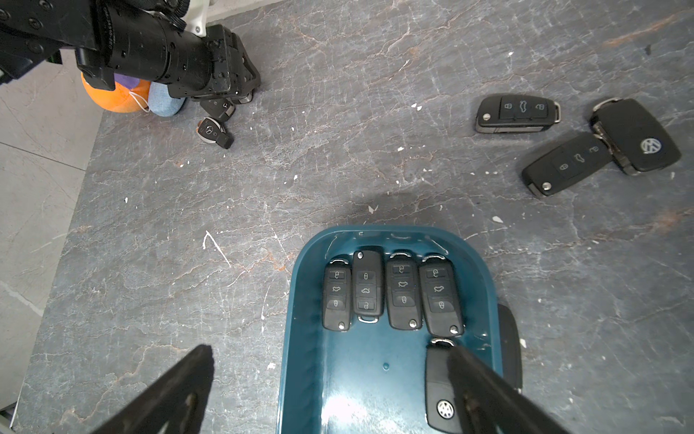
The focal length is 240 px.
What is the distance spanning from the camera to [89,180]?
48.3 cm

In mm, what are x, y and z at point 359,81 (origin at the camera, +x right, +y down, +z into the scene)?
(34, -167, 322)

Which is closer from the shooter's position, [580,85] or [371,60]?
[580,85]

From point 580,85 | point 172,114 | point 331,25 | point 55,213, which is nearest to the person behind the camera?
point 580,85

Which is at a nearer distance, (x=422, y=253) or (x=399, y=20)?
(x=422, y=253)

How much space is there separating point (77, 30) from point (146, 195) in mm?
290

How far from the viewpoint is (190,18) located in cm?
28.8

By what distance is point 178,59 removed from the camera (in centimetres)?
25.3

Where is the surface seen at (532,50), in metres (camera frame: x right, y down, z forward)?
(0.214, -0.167, 0.261)

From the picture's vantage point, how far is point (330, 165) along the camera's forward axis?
0.31 meters

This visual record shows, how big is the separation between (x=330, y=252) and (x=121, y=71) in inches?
9.87

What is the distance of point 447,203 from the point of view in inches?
10.20

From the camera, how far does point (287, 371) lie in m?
0.21

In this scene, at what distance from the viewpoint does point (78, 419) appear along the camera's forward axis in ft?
1.19

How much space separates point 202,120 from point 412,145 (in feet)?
1.12

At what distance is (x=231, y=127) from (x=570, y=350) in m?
0.46

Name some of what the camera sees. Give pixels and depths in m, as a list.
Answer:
- dark teal storage box (369, 376): 0.247 m
- VW key (437, 391): 0.211 m

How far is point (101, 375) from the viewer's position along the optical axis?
1.206 feet
